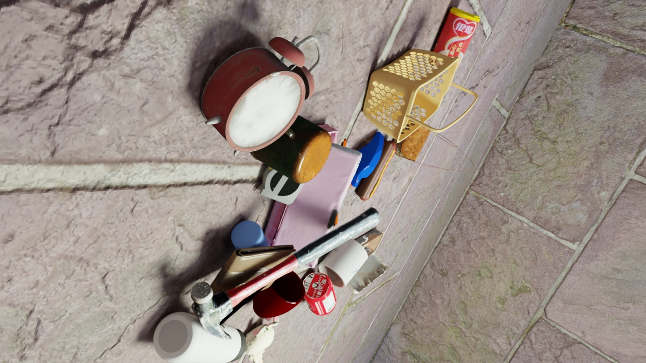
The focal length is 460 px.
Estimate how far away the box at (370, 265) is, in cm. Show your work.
Endpoints: (377, 229), (355, 294)
Physical size: about 19.5 cm
Apparent size = sqrt((377 - 355)^2 + (294 - 229)^2) = 69 px
Depth = focal length * physical size / apparent size = 460 * 19.5 / 69 = 130.0 cm
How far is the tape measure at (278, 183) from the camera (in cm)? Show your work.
Endpoints: (262, 177), (297, 195)
Physical size: about 6.0 cm
Apparent size = sqrt((297 - 262)^2 + (195 - 177)^2) = 39 px
Depth = focal length * physical size / apparent size = 460 * 6.0 / 39 = 70.8 cm
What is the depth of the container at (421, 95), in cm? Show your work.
Endpoints: (365, 116), (460, 60)
Physical size: about 20.7 cm
Apparent size = sqrt((460 - 365)^2 + (116 - 60)^2) = 110 px
Depth = focal length * physical size / apparent size = 460 * 20.7 / 110 = 86.6 cm
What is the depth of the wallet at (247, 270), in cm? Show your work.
Endpoints: (212, 288), (292, 245)
Physical size: about 13.9 cm
Apparent size = sqrt((292 - 212)^2 + (288 - 245)^2) = 91 px
Depth = focal length * physical size / apparent size = 460 * 13.9 / 91 = 70.3 cm
